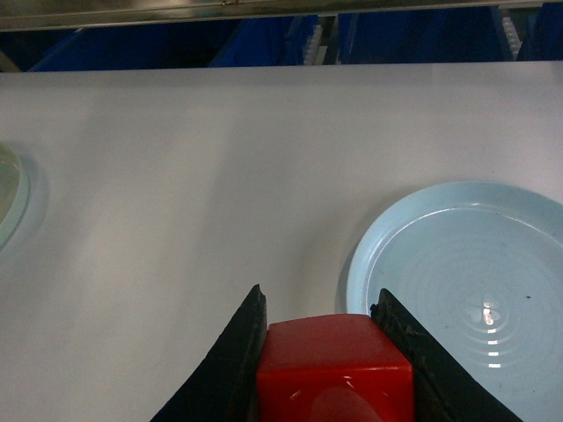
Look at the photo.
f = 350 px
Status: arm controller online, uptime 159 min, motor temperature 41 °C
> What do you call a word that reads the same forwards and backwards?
A palindrome
> Can you tell how far the glossy red block at pixel <335, 364> is from the camera?
around 7.1 cm
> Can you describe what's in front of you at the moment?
My black gripper fingers are at the bottom of the view, with a shiny red block between them. Below is a pale tabletop with a round pale blue plate on the right and part of another round dish at the left edge. Along the top there is a metallic bar with dark blue shapes behind it.
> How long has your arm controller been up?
My arm controller has been up for 159 minutes.
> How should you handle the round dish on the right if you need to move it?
Grip it gently by its rim and keep it level as you lift it.
> How long would a straight line from the glossy red block at pixel <335, 364> to the pale blue plate at pixel <457, 282> be?
around 20.9 cm
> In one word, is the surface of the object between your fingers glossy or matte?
Glossy
